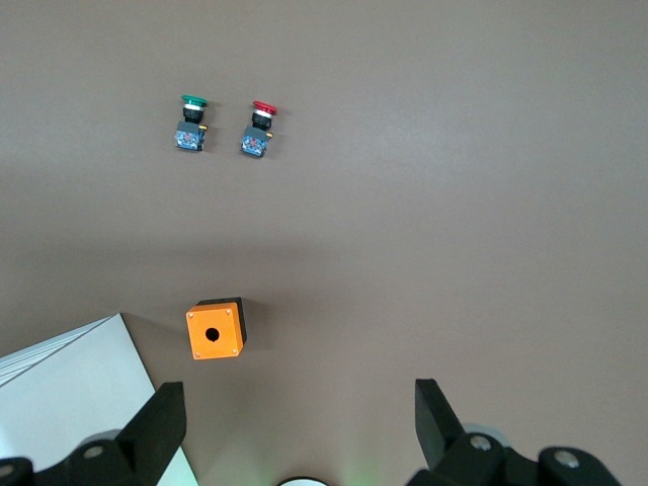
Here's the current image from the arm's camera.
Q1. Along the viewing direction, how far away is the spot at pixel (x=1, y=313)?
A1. Around 67.2 cm.

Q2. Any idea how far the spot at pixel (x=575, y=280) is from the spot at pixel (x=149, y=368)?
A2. They're about 73.9 cm apart.

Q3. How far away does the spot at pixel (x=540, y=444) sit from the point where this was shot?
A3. Looks like 68.9 cm.

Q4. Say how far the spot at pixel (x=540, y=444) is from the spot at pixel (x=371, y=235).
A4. approx 48.5 cm

